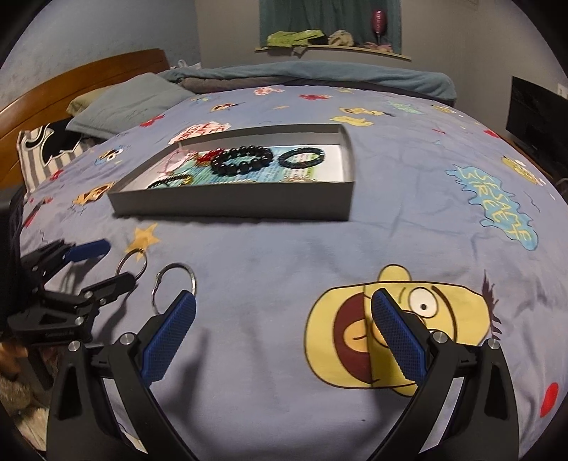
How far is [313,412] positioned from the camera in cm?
8.9

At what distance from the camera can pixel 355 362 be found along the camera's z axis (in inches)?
4.12

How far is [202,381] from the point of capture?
107 millimetres

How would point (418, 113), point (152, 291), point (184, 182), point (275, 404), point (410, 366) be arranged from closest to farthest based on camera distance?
1. point (410, 366)
2. point (275, 404)
3. point (152, 291)
4. point (184, 182)
5. point (418, 113)

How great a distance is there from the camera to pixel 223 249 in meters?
0.172

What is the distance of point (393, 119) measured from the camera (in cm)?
44.2

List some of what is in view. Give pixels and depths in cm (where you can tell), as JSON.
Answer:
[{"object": "rolled blue blanket", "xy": [319, 76], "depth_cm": 95.0}, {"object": "wooden headboard", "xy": [71, 78]}, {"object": "bangles", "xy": [174, 283]}]

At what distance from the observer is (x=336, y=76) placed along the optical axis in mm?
928

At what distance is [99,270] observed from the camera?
17.8 centimetres

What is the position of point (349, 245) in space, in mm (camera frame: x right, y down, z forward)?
(50, 10, 154)

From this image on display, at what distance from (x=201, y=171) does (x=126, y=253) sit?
0.161 meters

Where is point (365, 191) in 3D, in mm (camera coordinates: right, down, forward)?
(87, -42, 209)

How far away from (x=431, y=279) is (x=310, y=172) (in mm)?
173

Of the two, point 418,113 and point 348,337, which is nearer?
point 348,337

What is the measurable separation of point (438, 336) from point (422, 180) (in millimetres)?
222

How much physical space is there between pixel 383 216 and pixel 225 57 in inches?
103.13

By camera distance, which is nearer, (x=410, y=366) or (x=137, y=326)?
(x=410, y=366)

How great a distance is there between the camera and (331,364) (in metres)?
0.107
